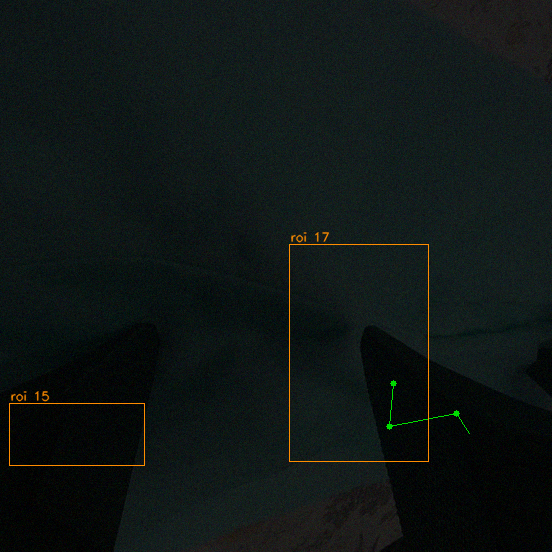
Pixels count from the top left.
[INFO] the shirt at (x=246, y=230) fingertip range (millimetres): 34
